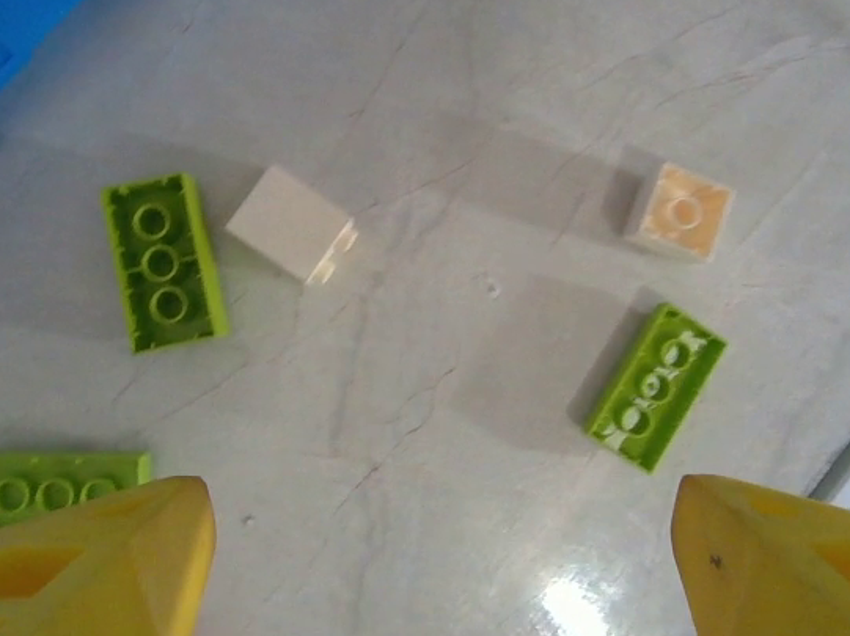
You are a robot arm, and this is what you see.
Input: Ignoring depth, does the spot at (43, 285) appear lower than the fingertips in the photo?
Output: Nope.
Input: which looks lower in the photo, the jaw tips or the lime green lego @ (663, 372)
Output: The jaw tips are lower in the photo.
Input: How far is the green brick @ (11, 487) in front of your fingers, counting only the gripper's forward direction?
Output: 10.4 cm along the approach axis.
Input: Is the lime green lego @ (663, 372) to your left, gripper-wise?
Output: Nope
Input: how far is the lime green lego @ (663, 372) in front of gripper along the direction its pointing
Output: Around 14.3 cm forward.
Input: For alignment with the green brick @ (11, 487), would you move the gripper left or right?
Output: Going by the photo, left.
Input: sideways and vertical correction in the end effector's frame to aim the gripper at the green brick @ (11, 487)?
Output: The in-plane displacement from the gripper axis to the green brick @ (11, 487) amounts to 16.0 cm left and 9.9 cm down.
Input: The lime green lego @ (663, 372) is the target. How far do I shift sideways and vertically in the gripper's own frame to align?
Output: It's 9.3 cm right and 7.5 cm down in the gripper's frame.
